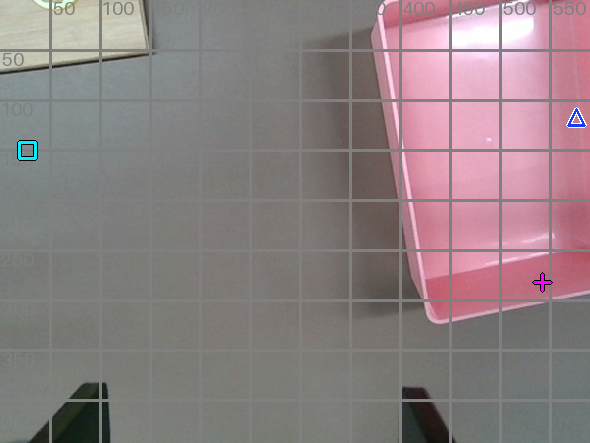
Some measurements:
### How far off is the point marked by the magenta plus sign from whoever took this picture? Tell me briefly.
The point marked by the magenta plus sign sits about 540 mm away.

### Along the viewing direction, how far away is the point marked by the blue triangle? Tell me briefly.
Looks like 569 mm.

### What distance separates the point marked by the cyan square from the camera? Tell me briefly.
Depth: 560 mm.

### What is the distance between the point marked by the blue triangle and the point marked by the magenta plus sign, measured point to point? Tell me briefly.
Around 197 mm, point to point.

